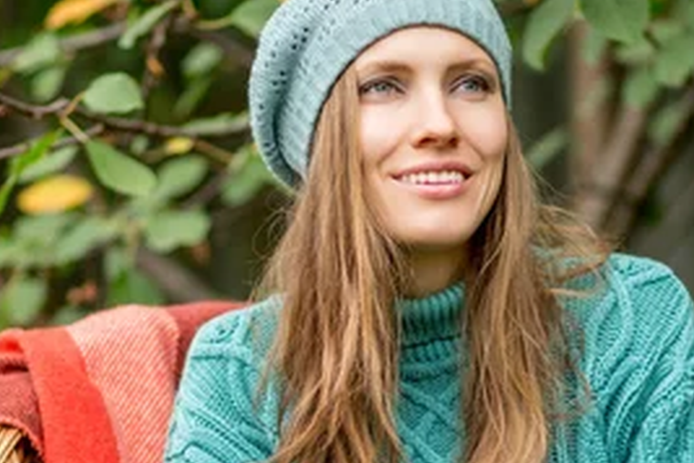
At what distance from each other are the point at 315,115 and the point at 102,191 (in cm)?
272

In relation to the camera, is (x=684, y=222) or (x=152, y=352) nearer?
(x=152, y=352)

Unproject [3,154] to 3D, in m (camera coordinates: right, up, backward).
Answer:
(-0.46, 0.10, -5.37)

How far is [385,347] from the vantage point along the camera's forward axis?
468cm

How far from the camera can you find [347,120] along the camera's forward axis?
463cm

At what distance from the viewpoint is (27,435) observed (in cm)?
461

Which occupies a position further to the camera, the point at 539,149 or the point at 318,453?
the point at 539,149

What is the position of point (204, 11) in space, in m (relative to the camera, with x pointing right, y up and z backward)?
(-0.25, 0.38, -7.02)

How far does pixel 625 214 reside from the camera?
268 inches

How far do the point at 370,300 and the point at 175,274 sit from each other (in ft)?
7.90

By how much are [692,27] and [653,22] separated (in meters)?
0.27

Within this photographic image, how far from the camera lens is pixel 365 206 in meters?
4.68

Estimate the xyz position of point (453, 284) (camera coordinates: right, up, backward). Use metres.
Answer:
(0.13, -0.06, -4.84)

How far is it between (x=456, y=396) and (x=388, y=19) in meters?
0.48

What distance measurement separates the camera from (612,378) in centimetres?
468

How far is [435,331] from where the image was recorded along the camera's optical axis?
4804 mm

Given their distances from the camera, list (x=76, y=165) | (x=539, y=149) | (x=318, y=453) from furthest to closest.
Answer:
(x=76, y=165), (x=539, y=149), (x=318, y=453)

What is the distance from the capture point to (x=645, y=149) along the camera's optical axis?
6.88 meters

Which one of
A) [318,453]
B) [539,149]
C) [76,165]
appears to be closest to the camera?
[318,453]

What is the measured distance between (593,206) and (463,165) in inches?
84.1

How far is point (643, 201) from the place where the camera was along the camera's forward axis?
22.1ft

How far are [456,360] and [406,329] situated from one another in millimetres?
70

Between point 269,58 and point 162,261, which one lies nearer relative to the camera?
point 269,58
